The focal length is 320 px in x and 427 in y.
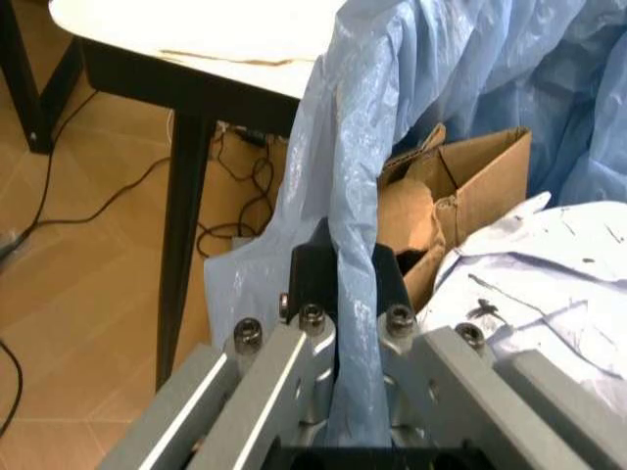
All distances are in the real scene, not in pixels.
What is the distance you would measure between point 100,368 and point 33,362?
14.9cm

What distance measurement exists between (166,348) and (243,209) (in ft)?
2.096

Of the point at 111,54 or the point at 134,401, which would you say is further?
the point at 134,401

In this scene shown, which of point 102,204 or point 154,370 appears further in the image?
point 102,204

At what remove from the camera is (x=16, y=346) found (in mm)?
791

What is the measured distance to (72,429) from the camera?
2.439 feet

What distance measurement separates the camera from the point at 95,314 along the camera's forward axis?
87.9cm

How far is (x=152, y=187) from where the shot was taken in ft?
3.748

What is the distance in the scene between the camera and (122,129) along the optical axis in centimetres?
123.5

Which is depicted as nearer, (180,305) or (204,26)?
(204,26)

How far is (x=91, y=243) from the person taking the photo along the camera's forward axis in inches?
38.42

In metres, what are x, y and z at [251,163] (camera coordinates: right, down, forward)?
(-0.264, -0.239, 1.352)

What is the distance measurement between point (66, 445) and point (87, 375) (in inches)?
4.82

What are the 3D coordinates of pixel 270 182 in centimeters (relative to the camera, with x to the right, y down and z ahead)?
(-17.7, -17.3, 132.7)

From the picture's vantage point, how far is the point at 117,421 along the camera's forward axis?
0.775 meters

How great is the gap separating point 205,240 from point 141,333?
30.5 centimetres

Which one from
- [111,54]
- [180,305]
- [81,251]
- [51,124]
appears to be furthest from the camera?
[51,124]

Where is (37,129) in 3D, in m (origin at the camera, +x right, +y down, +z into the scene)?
(-0.895, -0.263, 1.018)

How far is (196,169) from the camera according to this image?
41.5cm

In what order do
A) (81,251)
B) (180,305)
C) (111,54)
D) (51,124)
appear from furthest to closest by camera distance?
1. (51,124)
2. (81,251)
3. (180,305)
4. (111,54)

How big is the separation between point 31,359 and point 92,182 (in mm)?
476

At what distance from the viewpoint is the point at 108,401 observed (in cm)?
78.9

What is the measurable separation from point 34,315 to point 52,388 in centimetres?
17.1
